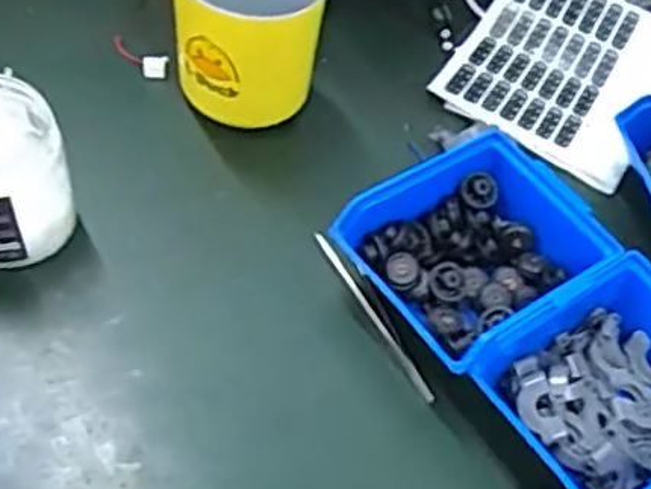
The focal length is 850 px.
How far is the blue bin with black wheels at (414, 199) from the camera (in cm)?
51.6
